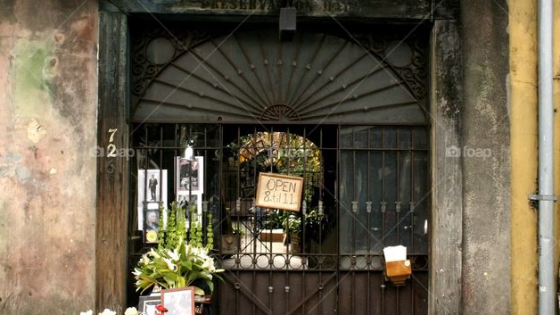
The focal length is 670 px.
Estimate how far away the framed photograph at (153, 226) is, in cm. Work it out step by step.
Opposite edges: (154, 203), (150, 243)
True size ≈ 39.1 cm
Apparent size = √((154 − 150)² + (243 − 203)²) = 40 px
Distance from the camera = focal length × true size / apparent size = 670 × 39.1 / 40 = 654.9 cm
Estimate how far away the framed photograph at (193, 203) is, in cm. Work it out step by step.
Opposite edges: (175, 201), (202, 201)
True size ≈ 26.1 cm
Apparent size = 202 − 175 = 27 px
Distance from the camera = focal length × true size / apparent size = 670 × 26.1 / 27 = 647.7 cm
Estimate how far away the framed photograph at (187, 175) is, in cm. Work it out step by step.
Opposite edges: (195, 155), (195, 195)
True size ≈ 37.8 cm
Apparent size = 195 − 155 = 40 px
Distance from the camera = focal length × true size / apparent size = 670 × 37.8 / 40 = 633.1 cm
